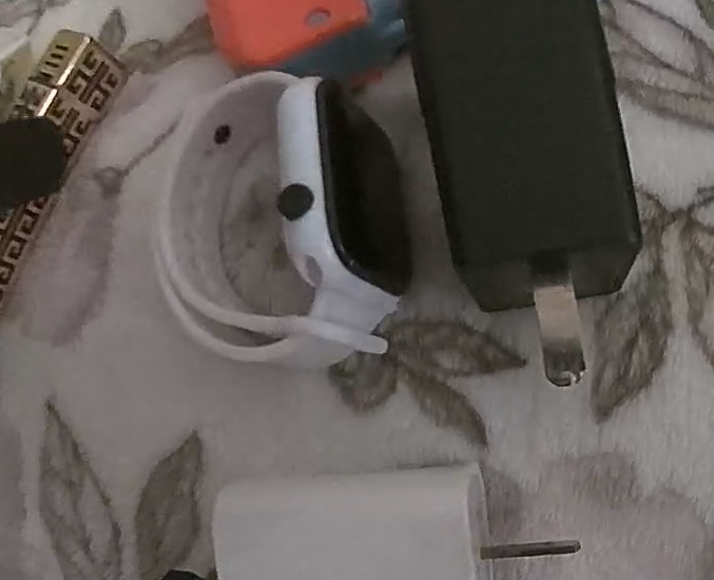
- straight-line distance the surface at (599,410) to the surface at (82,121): 14.1 cm.
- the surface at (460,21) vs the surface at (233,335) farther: The surface at (233,335).
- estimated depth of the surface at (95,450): 13.6 cm.
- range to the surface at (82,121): 15.6 cm.
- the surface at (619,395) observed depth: 10.5 cm.
